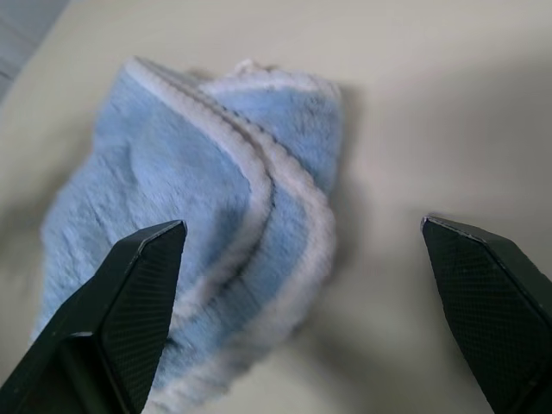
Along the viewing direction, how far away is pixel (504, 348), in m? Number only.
0.066

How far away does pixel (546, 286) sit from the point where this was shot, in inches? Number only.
2.4

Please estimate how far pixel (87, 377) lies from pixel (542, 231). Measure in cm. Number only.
10.6

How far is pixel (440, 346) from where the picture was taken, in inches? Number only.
3.4

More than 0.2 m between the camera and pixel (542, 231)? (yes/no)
No

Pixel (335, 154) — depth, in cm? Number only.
11.0

